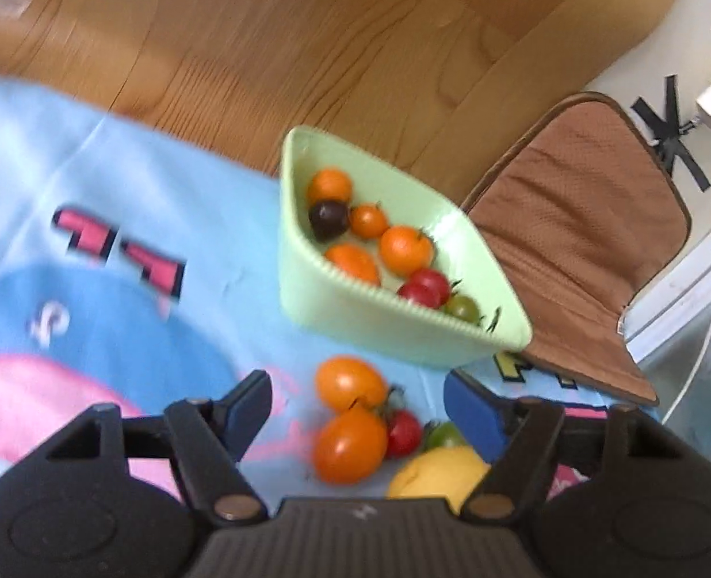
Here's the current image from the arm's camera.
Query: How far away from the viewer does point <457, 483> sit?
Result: 14.5 cm
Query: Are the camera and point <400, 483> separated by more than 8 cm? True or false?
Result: True
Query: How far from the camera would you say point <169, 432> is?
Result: 8.6 cm
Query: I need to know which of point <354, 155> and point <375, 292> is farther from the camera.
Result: Point <354, 155>
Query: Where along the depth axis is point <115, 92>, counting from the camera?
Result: 26.7 cm
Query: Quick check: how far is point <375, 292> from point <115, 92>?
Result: 25.7 cm
